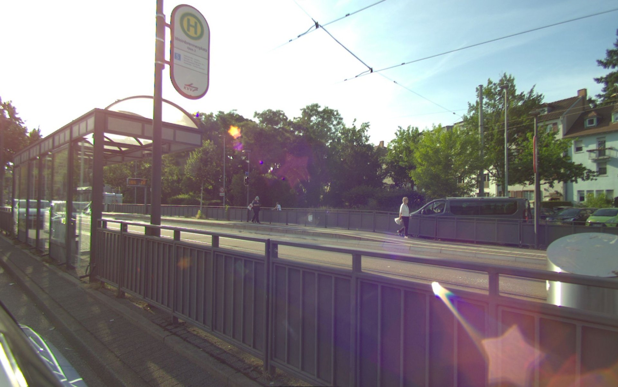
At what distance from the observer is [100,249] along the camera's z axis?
8.09m

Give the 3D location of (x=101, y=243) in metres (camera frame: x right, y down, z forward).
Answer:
(-5.77, 1.41, 9.14)

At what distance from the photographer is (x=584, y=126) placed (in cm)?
4003

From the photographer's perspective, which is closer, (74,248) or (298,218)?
(74,248)

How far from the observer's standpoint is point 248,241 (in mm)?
13329

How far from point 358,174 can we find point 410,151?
5550 mm

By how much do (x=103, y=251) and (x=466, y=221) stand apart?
1313 centimetres

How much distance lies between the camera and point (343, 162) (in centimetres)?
3552

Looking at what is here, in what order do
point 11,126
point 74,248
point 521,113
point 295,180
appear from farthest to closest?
point 521,113 > point 295,180 > point 11,126 > point 74,248

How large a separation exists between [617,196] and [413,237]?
38064mm

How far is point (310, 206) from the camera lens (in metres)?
35.5

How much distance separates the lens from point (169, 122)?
5.64 m

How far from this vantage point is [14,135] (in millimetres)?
15553

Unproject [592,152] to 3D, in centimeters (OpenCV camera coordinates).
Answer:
(3437, -469, 3836)

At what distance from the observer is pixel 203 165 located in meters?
23.4

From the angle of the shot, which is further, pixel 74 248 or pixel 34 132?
pixel 34 132

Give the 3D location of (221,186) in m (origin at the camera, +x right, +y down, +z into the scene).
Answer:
(-10.34, -0.75, 40.40)

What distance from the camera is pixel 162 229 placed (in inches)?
749

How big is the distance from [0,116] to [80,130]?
15028 millimetres

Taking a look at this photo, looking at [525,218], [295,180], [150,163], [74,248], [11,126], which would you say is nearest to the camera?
[150,163]

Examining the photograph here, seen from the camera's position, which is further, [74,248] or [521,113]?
[521,113]

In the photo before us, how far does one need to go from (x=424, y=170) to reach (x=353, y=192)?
21.2ft

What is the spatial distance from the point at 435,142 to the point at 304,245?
62.0ft
